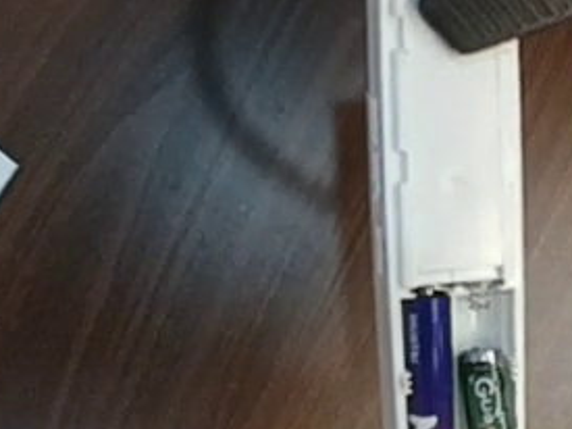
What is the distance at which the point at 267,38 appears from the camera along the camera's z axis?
279 mm

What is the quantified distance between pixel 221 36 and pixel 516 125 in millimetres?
170

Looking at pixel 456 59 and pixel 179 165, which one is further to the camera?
pixel 179 165

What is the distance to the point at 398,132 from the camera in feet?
0.44

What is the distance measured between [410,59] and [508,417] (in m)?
0.08

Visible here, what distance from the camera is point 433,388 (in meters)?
0.14

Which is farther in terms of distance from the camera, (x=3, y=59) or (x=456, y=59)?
(x=3, y=59)

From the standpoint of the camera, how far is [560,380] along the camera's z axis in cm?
26.6

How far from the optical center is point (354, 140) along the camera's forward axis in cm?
27.5

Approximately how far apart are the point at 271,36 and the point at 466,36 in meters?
0.16

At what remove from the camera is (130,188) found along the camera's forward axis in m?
0.27

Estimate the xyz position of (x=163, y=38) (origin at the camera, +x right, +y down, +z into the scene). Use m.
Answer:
(-0.052, -0.070, 0.278)

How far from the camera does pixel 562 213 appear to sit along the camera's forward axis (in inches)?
10.78

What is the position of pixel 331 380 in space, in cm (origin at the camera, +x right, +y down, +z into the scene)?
(1.6, 6.3, 26.5)

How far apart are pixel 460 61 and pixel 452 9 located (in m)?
0.01

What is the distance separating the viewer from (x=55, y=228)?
0.27m

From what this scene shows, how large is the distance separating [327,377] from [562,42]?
0.17 metres

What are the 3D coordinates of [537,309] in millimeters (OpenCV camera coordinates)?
(101, 39, 269)

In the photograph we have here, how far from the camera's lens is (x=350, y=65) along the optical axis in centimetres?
27.8

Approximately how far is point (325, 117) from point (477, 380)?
0.511 feet
